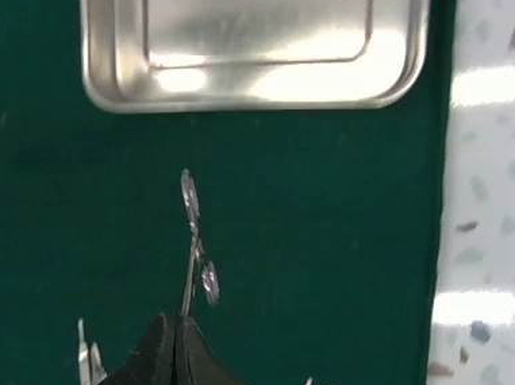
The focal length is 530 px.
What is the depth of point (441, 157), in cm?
37.6
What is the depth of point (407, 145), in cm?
38.4
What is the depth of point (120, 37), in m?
0.431
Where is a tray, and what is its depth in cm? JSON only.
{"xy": [206, 16], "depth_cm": 41.2}
